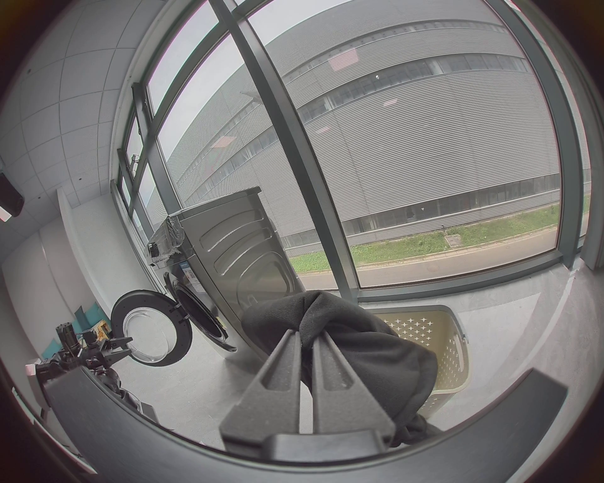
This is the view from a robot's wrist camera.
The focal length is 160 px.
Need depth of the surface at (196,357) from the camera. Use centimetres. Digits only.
93.3

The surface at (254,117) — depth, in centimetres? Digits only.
72.4

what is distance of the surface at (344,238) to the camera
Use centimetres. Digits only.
85.8

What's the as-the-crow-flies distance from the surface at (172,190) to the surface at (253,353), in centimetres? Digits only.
170.7

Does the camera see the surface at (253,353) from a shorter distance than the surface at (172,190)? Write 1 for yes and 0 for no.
1

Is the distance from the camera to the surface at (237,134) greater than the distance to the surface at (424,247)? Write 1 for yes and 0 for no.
1

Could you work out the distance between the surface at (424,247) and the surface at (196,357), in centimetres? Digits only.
165.8

